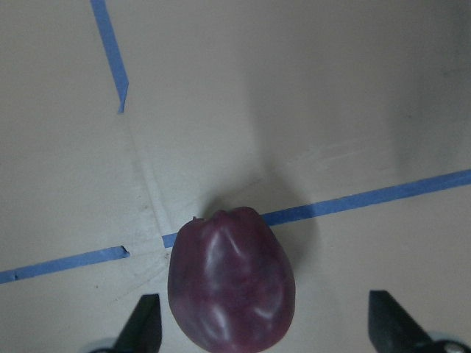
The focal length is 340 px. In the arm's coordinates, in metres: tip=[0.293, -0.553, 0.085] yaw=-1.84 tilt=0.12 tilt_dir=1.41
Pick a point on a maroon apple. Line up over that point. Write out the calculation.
Maroon apple: at (231, 279)
Where the gripper would land: (266, 265)
Gap right in the picture ≈ -0.020 m
Gap up in the picture ≈ -0.007 m
Picture right, in the arm's axes = (cos(yaw), sin(yaw)) = (cos(-1.84), sin(-1.84)) = (-0.266, -0.964)
Picture up, in the arm's axes = (-sin(yaw), cos(yaw)) = (0.964, -0.266)
Move = gap right × picture right + gap up × picture up = -0.020 × (-0.266, -0.964) + (-0.007) × (0.964, -0.266) = (-0.001, 0.021) m
Goal = tip + move = (0.293, -0.553) + (-0.001, 0.021) = (0.292, -0.532) m
Distance to move = √((-0.001)² + 0.021²) = 0.021 m
Lined up already (within 0.02 m)? 0.021 ≥ 0.02, so no
